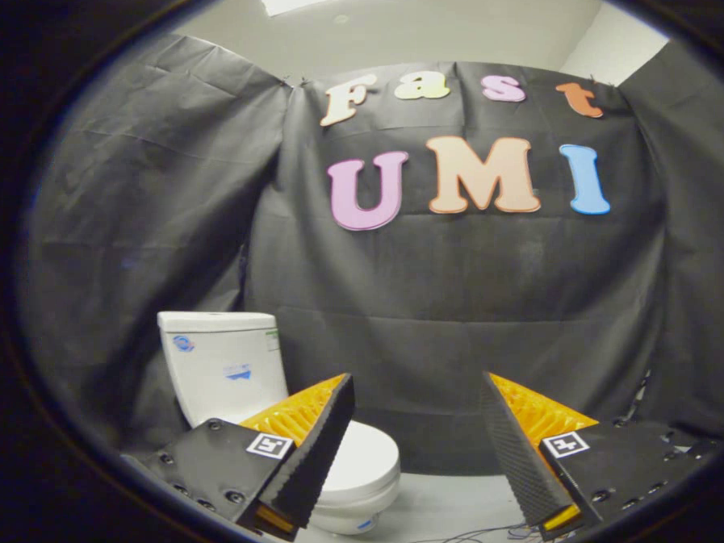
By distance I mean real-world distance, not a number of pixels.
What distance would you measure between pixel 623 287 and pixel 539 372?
1.398 feet

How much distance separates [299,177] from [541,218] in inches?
34.03

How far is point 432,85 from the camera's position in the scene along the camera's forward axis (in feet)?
2.533

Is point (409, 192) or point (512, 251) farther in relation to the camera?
point (409, 192)

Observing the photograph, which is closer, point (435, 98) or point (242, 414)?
point (242, 414)

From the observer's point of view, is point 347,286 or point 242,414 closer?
point 242,414

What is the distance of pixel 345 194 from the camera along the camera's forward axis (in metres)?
0.869

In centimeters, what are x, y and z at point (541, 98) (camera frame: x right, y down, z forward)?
(63.1, -79.7, 62.7)

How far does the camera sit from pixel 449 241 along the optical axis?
28.88 inches

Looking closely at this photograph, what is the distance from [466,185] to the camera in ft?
2.335

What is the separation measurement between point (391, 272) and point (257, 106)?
1.070 m

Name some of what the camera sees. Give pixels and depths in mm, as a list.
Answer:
- toilet [364, 462]: 378 mm

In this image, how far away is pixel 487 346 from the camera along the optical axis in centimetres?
67.7

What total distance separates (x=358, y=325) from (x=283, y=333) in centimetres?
28.8

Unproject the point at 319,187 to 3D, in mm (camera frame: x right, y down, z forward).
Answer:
(-168, -347, 919)

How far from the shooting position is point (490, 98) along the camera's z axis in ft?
2.272

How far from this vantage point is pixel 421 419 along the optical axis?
707 mm

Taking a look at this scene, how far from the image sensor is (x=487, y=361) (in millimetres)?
669
